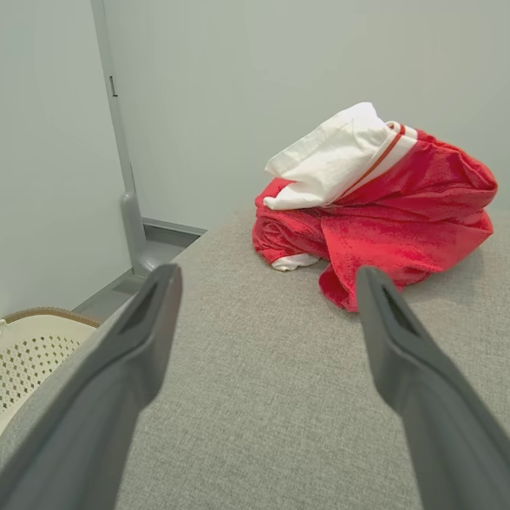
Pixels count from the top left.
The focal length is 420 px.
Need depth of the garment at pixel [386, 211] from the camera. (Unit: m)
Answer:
0.34
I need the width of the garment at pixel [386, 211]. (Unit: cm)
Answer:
18
